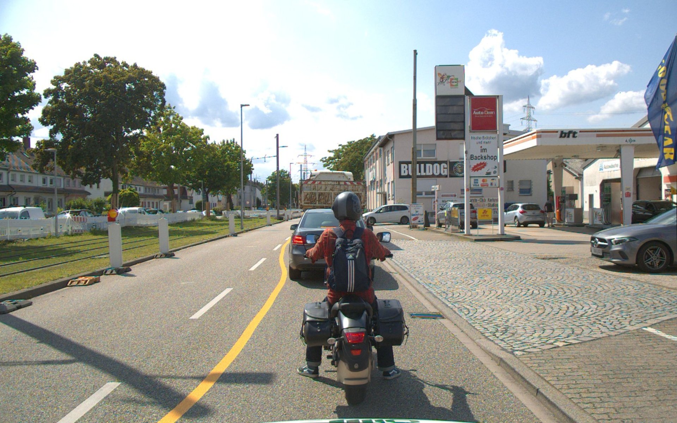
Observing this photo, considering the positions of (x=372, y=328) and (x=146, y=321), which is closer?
(x=372, y=328)

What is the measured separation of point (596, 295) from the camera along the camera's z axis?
9.08 metres

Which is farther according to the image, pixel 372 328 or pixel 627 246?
pixel 627 246

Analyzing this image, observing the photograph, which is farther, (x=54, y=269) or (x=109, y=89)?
(x=109, y=89)

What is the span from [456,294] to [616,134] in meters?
22.8

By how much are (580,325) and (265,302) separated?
4684 millimetres

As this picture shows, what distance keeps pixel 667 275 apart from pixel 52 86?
40443 millimetres

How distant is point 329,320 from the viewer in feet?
14.2

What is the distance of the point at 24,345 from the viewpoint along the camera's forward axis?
665 centimetres

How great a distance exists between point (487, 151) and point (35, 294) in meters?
19.8

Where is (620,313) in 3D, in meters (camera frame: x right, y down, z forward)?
(3.72, 1.35, 7.67)

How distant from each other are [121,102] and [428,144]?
25.2m

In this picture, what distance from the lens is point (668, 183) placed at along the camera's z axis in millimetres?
37763

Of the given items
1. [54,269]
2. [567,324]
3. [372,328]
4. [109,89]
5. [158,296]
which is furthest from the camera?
[109,89]

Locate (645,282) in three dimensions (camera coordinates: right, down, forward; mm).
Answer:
(5483, 1283, 10343)

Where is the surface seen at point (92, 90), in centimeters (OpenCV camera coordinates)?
(-1668, -744, 3777)

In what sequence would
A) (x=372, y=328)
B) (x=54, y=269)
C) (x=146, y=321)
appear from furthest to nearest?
1. (x=54, y=269)
2. (x=146, y=321)
3. (x=372, y=328)

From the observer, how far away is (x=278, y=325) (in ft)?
24.7

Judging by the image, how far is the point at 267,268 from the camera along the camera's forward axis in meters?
14.2

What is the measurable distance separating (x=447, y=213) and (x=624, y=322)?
27.5 metres

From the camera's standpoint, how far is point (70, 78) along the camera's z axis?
38.9m

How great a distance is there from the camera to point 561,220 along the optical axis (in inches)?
1466

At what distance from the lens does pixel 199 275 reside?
13.0 m
